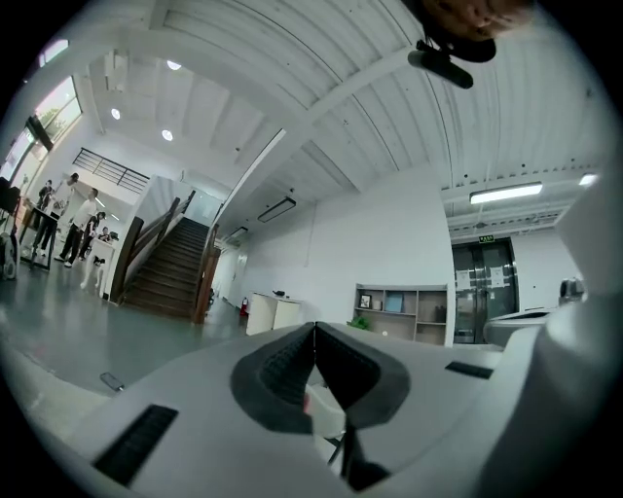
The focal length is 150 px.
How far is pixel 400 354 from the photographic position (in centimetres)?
5.5

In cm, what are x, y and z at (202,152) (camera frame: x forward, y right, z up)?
(280.7, -274.7, 248.4)

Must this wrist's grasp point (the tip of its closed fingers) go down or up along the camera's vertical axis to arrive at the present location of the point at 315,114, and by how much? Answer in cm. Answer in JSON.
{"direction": "up", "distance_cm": 134.3}

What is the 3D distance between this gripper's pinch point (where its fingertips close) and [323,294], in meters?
1.95

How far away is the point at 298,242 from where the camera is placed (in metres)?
2.81

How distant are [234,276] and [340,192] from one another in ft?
15.82

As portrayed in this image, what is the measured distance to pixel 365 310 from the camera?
146.6cm

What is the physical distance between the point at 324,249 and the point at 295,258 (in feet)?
2.30

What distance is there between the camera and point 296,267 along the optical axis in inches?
102.04

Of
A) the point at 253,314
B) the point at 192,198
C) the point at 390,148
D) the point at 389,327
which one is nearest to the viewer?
the point at 389,327

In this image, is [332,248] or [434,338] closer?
[434,338]

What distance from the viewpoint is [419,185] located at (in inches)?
57.14

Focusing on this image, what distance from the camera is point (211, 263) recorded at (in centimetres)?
215.4

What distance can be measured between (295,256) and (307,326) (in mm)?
2630

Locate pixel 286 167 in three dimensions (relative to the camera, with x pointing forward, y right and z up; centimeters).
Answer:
(207.6, -38.3, 127.1)

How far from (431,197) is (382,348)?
1.89 metres

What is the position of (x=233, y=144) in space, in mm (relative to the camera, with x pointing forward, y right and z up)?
(2536, -1683, 2275)

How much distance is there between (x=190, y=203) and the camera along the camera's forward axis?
4.75m

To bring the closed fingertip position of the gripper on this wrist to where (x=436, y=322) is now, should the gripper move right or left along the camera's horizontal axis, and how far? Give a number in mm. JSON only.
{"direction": "right", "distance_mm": 1054}

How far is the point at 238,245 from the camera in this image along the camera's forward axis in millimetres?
5412

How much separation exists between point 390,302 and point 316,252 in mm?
1359

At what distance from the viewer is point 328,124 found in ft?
4.40

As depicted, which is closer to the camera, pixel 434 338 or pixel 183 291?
pixel 434 338

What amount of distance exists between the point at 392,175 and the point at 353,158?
0.60 m

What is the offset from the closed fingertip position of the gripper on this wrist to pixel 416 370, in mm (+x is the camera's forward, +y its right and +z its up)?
(-67, 35, 4)

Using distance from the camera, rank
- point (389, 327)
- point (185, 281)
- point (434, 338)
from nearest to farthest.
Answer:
1. point (434, 338)
2. point (389, 327)
3. point (185, 281)

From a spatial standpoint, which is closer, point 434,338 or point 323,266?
point 434,338
